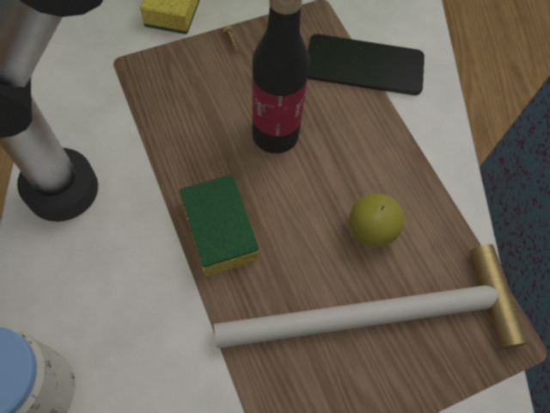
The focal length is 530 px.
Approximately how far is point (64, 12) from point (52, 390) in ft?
1.042

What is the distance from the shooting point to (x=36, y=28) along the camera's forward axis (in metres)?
0.384

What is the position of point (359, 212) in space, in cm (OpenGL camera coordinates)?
(9.2, -0.7, -58.2)

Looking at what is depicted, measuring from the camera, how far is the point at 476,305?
569 millimetres

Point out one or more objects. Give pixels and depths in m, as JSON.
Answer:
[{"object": "sponge", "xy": [219, 224], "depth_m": 0.583}, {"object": "hammer", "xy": [394, 311], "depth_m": 0.559}, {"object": "phone", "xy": [366, 64], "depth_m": 0.723}]

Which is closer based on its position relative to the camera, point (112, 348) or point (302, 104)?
point (112, 348)

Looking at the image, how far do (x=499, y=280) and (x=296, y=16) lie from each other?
1.144 ft

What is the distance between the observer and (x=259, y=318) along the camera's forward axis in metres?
0.554

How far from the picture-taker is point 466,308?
56.9 cm

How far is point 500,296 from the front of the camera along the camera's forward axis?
0.570 m

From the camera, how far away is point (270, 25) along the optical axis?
502 mm

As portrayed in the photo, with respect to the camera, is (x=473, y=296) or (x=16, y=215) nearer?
(x=473, y=296)

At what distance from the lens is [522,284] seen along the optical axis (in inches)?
46.94

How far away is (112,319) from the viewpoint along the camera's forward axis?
56.9 centimetres

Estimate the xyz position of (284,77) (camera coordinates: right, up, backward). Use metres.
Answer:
(0.009, 0.129, -0.539)

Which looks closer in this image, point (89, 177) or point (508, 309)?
point (508, 309)

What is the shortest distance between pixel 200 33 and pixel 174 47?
4.3 centimetres

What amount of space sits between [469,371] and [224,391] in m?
0.256
